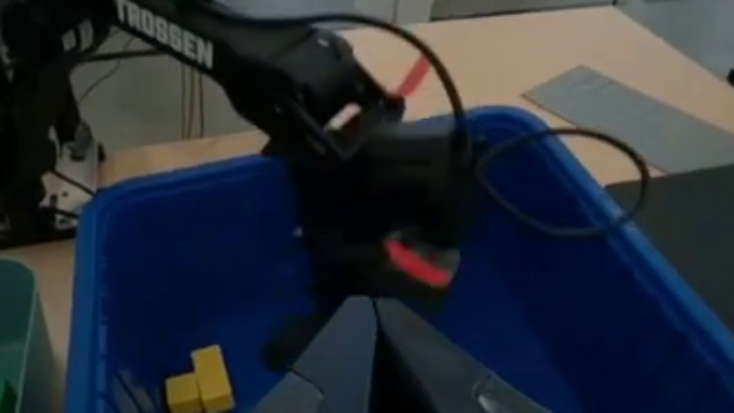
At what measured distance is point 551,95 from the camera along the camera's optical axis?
41.09 inches

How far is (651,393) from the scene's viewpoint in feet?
1.557

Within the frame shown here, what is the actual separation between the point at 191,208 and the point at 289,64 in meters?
0.231

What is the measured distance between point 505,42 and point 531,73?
0.124 metres

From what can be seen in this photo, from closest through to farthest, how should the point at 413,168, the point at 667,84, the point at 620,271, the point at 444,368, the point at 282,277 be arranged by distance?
the point at 444,368 → the point at 413,168 → the point at 620,271 → the point at 282,277 → the point at 667,84

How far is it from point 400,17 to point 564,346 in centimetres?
241.2

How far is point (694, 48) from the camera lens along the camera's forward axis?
303.6cm

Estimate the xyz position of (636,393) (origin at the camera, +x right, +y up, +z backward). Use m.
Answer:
(0.218, -0.152, -0.492)

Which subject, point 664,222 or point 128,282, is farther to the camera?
point 664,222

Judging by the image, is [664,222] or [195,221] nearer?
[195,221]

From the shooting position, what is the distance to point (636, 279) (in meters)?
0.469

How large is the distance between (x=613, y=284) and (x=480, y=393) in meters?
0.470

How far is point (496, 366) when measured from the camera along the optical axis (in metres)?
0.624

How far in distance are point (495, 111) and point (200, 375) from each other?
1.294ft

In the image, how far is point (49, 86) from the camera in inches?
21.05

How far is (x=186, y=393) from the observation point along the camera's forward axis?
0.553 meters

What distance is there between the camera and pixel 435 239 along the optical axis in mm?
399

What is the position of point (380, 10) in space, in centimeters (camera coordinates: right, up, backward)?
(5.6, 90.4, -276.1)

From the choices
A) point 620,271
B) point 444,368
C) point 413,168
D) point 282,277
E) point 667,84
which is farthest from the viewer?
point 667,84

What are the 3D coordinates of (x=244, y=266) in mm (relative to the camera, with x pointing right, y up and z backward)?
(-130, -63, -613)

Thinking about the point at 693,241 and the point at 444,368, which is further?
the point at 693,241

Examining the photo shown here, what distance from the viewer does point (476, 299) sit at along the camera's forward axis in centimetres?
67.8

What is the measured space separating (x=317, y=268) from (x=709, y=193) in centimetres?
61.5
